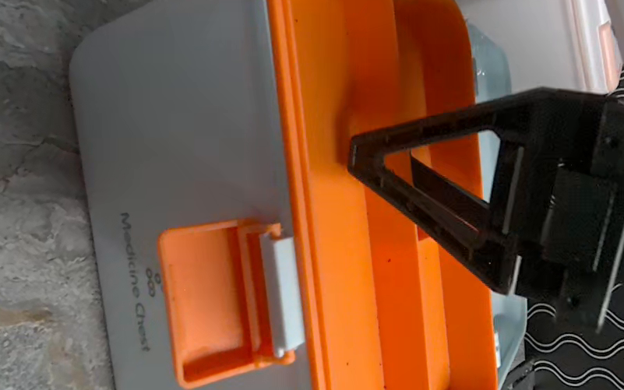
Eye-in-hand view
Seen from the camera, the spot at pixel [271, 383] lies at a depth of 175 mm.
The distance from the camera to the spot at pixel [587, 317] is 174 mm.
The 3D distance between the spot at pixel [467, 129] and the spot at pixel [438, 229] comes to 39 mm.
